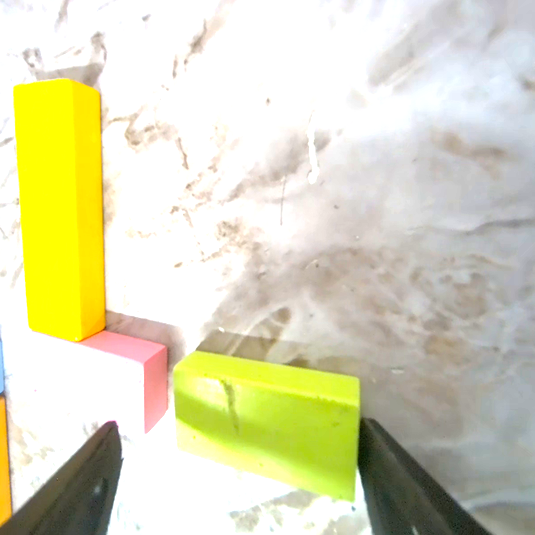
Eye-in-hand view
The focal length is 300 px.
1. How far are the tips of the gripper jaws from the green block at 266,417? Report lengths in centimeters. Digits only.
1.1
